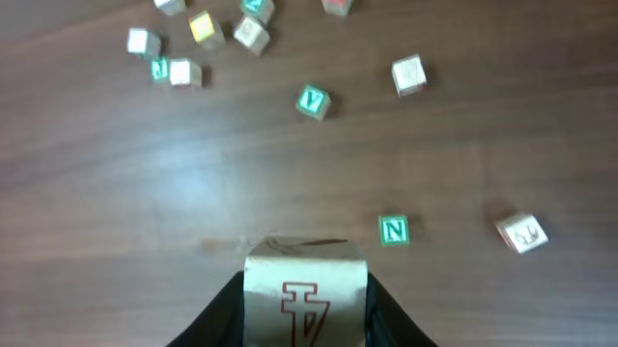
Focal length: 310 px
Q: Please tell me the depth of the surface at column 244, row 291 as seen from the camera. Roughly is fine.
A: About 8 centimeters.
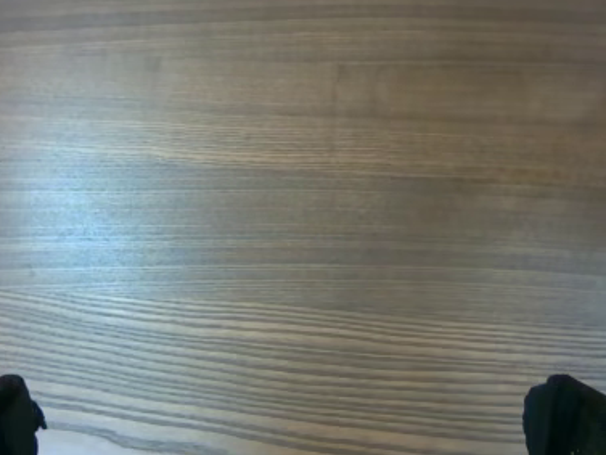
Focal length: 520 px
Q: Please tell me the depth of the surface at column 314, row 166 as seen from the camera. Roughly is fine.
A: About 47 centimeters.
